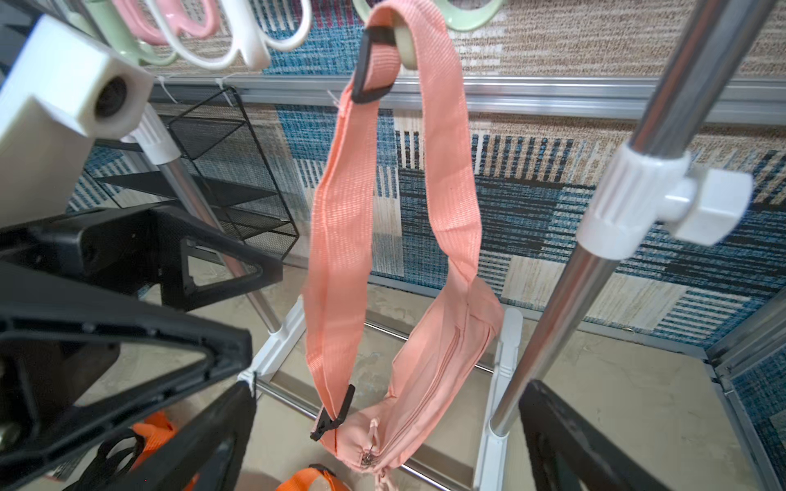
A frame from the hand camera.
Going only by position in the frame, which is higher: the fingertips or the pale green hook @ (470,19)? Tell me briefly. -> In the frame, the pale green hook @ (470,19) appears higher than the fingertips.
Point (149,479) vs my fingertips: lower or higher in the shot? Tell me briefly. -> In the shot, point (149,479) appears lower than the fingertips.
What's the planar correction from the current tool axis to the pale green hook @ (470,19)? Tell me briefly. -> Move 9.1 centimetres to the right and 16.0 centimetres up.
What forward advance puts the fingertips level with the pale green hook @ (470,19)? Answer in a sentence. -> The axial distance from the jaws to the pale green hook @ (470,19) is 32.4 centimetres.
